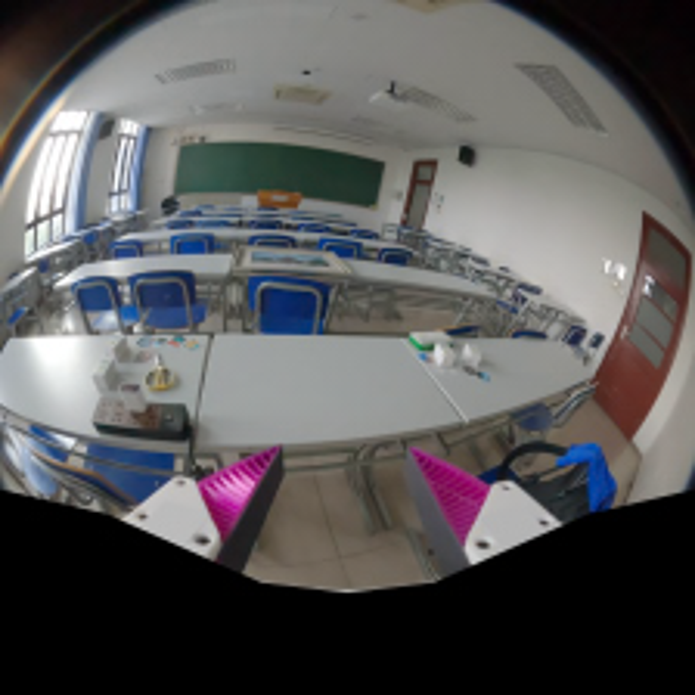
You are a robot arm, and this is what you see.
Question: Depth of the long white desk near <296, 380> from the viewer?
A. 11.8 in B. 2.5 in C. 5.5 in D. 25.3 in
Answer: D

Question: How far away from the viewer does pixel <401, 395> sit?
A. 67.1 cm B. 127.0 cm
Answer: A

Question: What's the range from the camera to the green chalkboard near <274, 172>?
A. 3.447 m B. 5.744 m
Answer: B

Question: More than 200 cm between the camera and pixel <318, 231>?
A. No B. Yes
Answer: B

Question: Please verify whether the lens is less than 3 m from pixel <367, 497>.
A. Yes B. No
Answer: A

